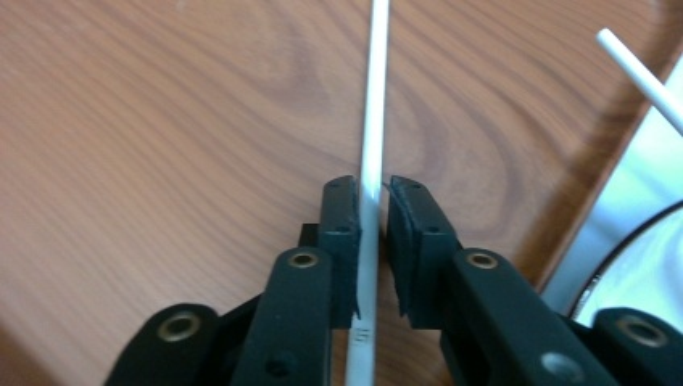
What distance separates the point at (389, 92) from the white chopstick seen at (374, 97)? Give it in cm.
0.7
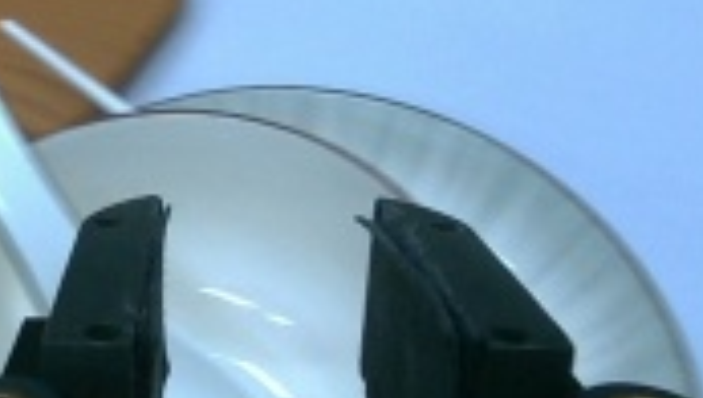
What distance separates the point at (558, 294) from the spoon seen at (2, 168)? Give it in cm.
13.7
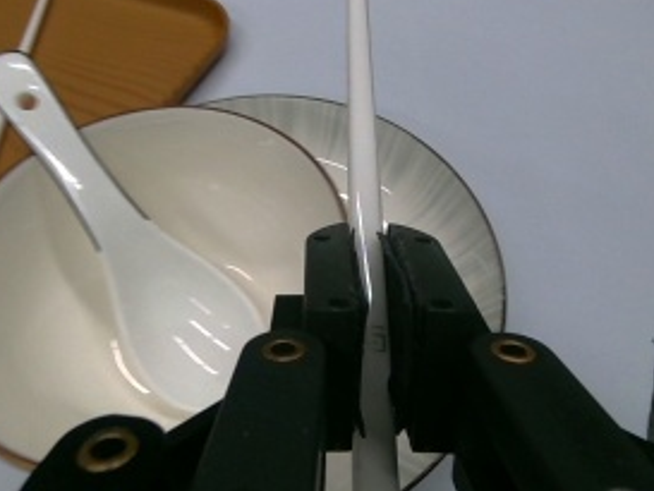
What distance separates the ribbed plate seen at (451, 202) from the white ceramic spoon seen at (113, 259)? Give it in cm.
12.5
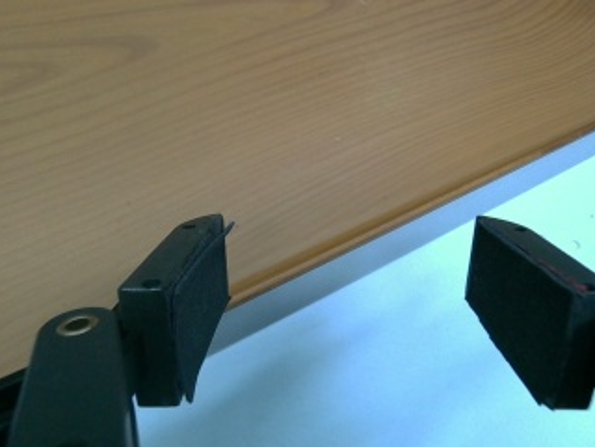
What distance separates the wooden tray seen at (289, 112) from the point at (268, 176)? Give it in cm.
3.3
